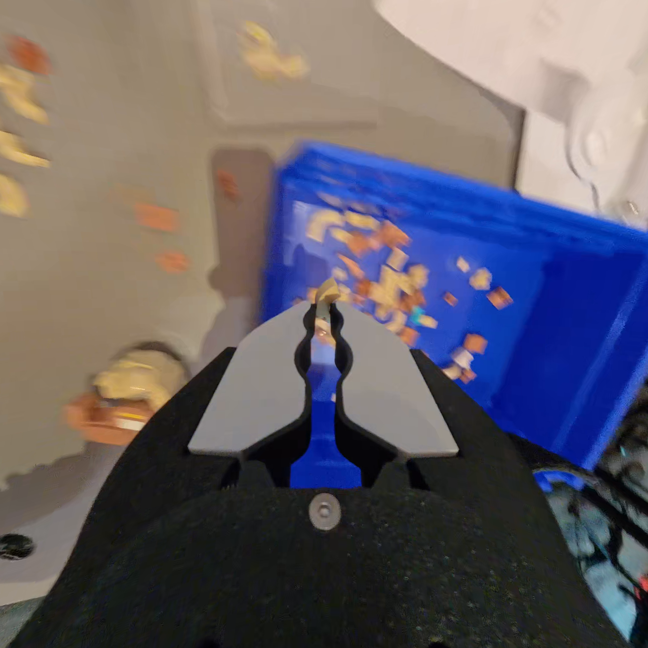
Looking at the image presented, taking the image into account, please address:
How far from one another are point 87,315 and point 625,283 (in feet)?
1.435

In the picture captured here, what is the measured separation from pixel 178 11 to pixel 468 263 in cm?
29.0

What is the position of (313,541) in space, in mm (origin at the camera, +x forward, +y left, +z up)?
(46, 2, -37)

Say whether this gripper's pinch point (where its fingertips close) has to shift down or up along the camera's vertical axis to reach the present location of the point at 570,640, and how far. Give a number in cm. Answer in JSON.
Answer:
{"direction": "down", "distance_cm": 5.3}

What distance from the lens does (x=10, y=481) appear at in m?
0.247

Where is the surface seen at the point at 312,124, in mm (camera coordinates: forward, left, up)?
(209, 9, 153)

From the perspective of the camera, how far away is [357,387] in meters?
0.080

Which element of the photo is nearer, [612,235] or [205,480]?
[205,480]

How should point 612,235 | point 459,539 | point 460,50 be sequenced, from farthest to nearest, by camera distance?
point 460,50 > point 612,235 > point 459,539

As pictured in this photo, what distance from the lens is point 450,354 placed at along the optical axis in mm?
297

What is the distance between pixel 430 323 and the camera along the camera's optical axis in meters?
0.276

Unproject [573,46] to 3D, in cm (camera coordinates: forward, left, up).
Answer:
(22.1, -20.3, 22.6)

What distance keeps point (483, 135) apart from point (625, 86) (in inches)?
5.30

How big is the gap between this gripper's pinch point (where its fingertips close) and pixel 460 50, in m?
0.237

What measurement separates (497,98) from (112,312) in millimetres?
368

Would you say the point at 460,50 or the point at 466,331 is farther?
the point at 466,331

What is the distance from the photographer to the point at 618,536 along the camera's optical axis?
1876 millimetres

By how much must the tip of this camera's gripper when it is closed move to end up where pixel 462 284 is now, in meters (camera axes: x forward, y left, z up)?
(0.128, -0.138, 0.030)

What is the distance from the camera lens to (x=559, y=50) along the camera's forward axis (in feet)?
0.725

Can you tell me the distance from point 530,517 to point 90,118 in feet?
0.968

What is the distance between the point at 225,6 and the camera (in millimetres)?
178

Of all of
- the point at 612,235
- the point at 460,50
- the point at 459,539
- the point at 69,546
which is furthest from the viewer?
the point at 69,546

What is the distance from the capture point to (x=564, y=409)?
0.259 metres

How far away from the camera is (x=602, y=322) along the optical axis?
0.235m

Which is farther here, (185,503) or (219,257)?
(219,257)

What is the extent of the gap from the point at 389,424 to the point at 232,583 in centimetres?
4.4

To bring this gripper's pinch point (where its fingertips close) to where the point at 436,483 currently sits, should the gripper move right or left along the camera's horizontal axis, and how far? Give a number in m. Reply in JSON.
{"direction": "right", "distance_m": 0.024}
